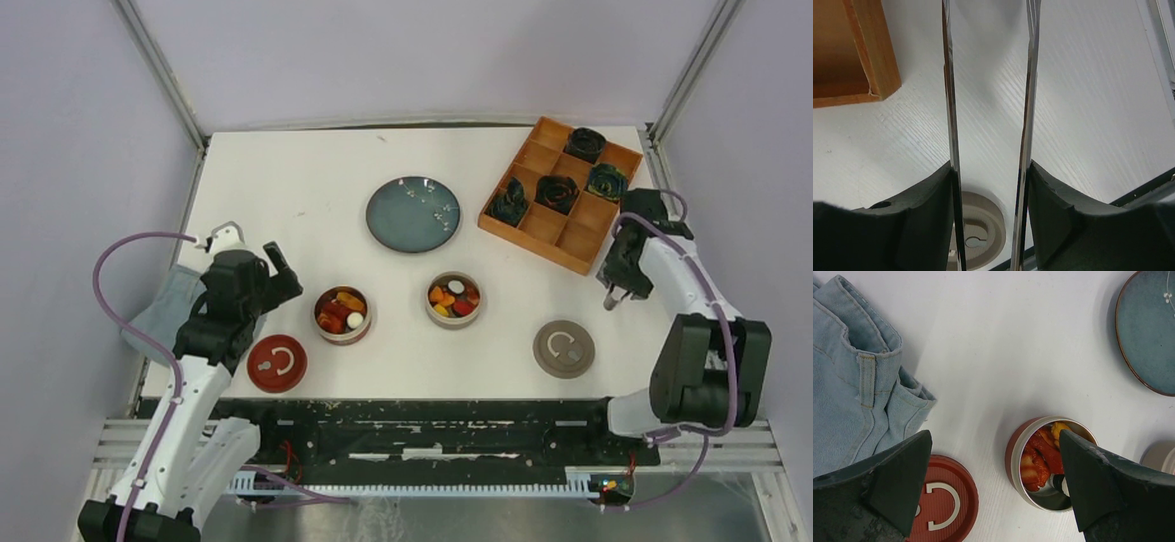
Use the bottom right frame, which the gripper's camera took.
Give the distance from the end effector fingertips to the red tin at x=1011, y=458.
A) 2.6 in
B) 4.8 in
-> B) 4.8 in
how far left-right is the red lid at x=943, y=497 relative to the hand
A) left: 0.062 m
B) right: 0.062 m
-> A) left: 0.062 m
